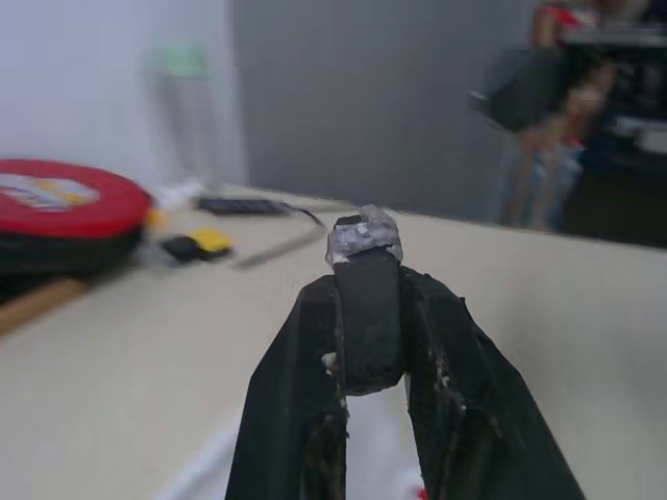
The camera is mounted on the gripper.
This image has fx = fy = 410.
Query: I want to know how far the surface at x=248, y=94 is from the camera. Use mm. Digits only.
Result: 846
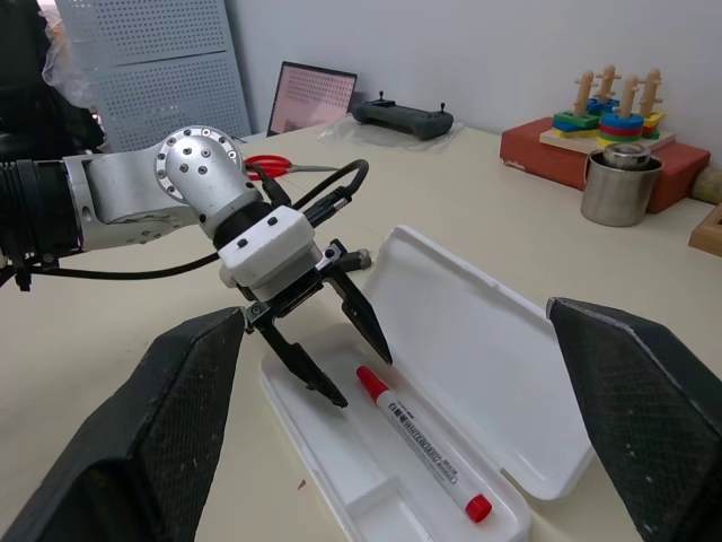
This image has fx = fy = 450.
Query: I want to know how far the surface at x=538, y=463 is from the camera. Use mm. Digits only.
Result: 255
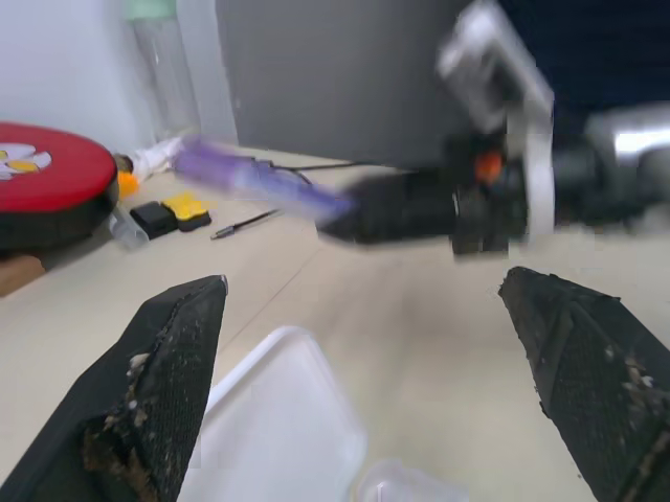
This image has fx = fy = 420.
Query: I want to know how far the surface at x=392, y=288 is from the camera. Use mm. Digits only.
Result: 352
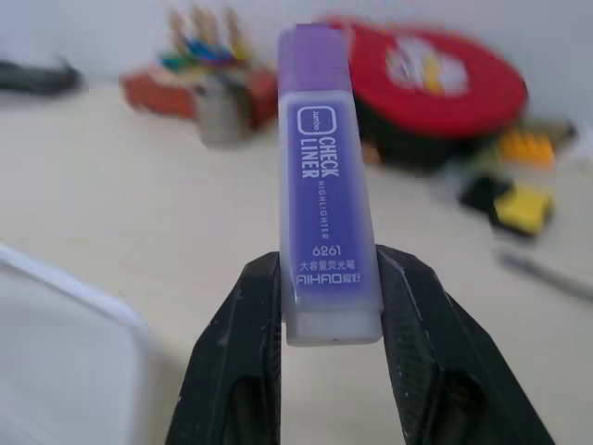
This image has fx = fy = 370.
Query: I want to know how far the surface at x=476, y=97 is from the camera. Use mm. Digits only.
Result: 392
